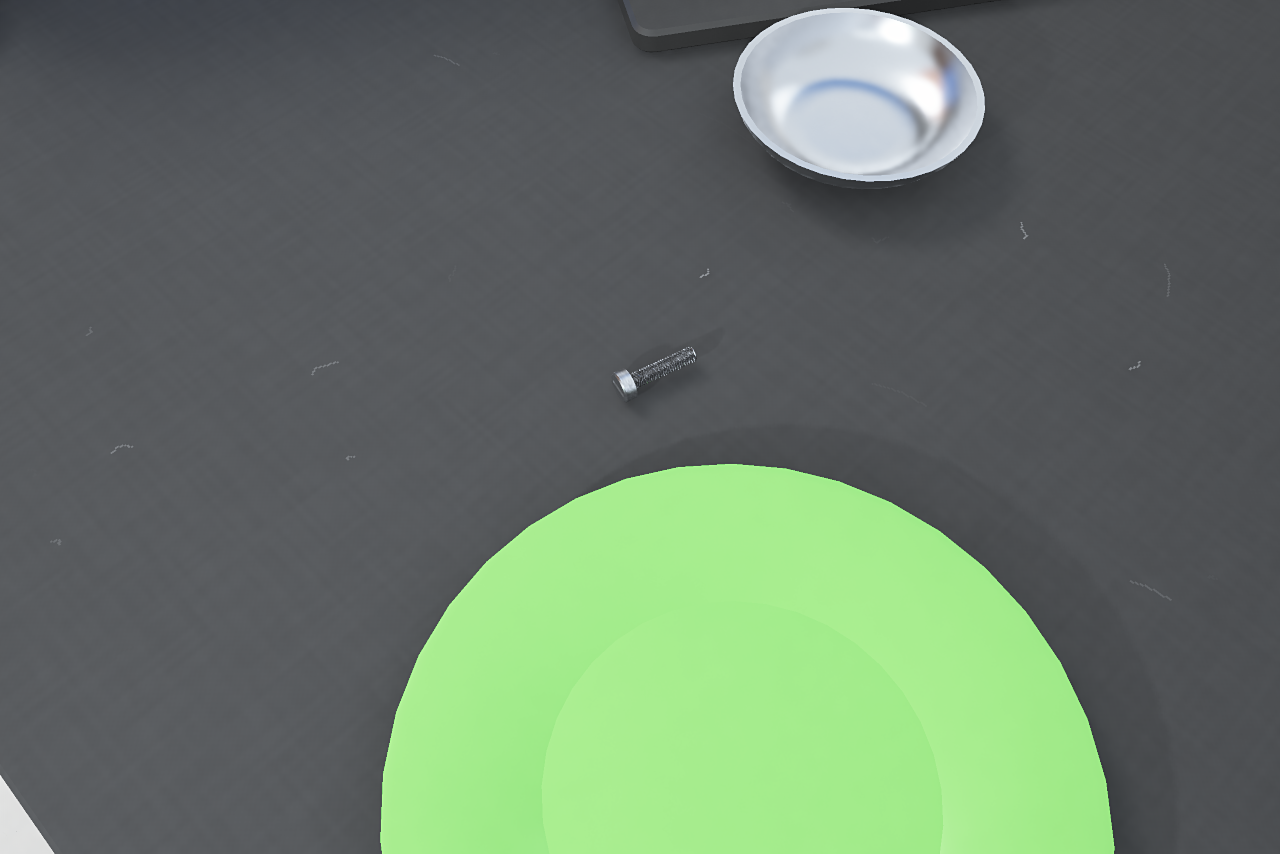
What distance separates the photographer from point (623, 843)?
0.309 meters

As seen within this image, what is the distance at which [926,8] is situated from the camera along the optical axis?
50.1cm

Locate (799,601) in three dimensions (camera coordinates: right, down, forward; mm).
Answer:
(50, 55, 346)

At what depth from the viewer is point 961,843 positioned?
12.12 inches

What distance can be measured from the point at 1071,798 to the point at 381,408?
0.251m

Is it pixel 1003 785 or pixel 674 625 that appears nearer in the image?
pixel 1003 785

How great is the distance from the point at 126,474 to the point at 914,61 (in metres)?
0.350

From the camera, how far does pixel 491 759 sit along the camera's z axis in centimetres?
31.4

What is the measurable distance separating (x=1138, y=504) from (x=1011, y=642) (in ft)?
0.263

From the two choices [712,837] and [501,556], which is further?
[501,556]

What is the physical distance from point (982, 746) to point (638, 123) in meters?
0.282

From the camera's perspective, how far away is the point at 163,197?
43.9 centimetres

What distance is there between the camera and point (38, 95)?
468mm

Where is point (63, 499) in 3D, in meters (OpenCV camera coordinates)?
(-0.192, 0.024, 0.367)

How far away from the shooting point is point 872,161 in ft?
1.474

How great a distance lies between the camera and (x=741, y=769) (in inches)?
12.59
